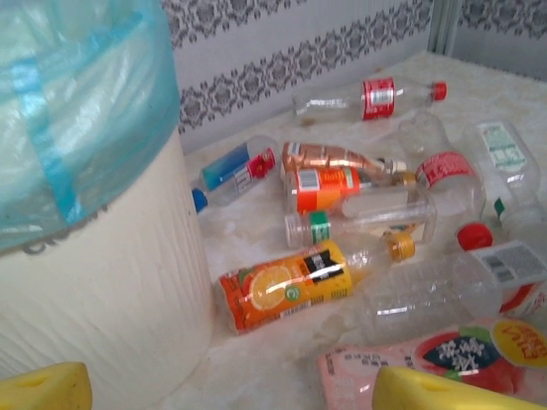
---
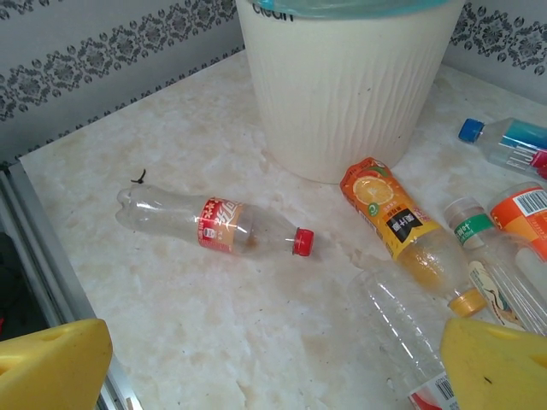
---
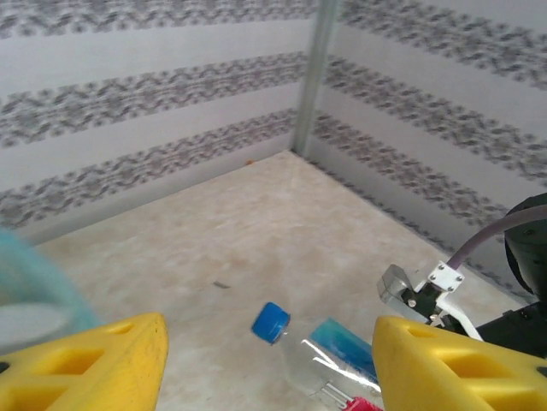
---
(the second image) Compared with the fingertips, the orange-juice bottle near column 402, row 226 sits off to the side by 14 centimetres right.
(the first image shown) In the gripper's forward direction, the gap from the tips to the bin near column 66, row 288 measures 13 centimetres.
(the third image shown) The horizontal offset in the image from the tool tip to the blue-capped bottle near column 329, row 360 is 5 centimetres right.
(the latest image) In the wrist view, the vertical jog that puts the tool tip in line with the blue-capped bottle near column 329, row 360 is 16 centimetres down.
